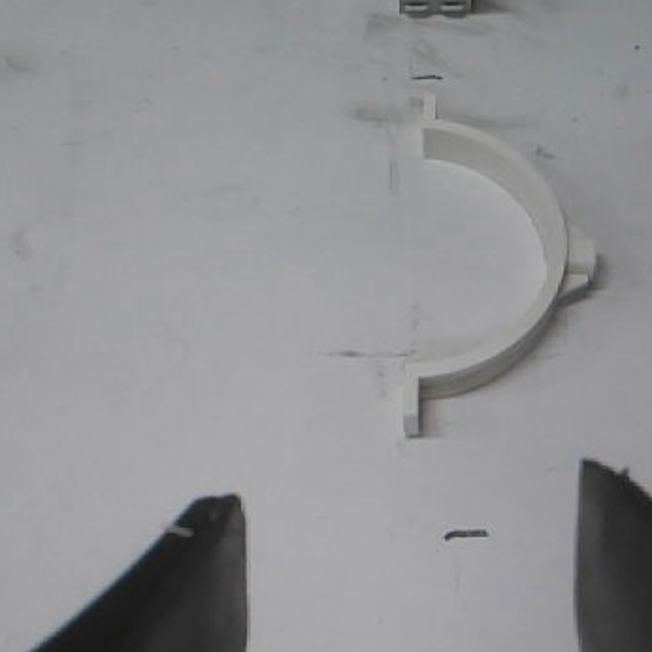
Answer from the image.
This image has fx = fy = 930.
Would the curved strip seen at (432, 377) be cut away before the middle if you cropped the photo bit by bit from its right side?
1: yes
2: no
1
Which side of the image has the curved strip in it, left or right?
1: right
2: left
1
